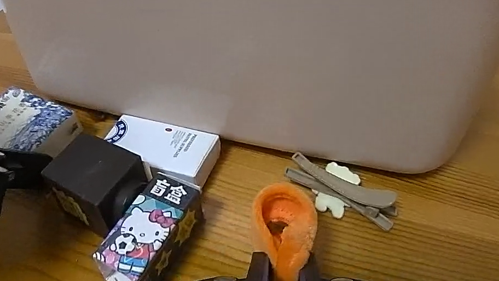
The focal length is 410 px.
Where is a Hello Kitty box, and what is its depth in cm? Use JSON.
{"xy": [147, 236], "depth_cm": 15.5}
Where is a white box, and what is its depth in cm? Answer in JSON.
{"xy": [172, 145], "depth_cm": 20.1}
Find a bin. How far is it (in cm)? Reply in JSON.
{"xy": [259, 48], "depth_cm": 16.0}
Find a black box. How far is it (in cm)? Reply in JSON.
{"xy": [96, 176], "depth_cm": 16.4}
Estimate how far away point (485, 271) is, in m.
0.176
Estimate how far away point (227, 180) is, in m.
0.206
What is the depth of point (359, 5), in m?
0.135
